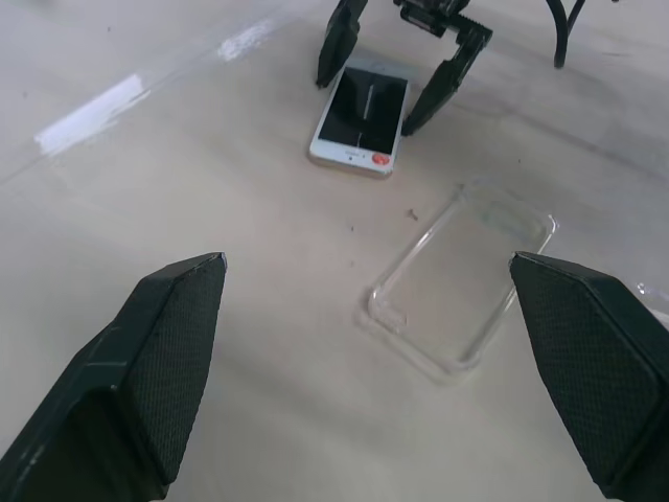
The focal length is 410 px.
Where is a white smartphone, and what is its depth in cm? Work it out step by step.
Position in the image: (359, 131)
Endpoints: (325, 107), (402, 123)
Apparent span = sqrt((402 - 325)**2 + (123 - 107)**2) = 79 px
True span ~ 5.4 cm
Depth = focal length * true span / apparent span = 410 * 5.4 / 79 = 28.0 cm
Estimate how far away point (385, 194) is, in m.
0.25
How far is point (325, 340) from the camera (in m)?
0.20
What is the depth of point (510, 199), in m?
0.26
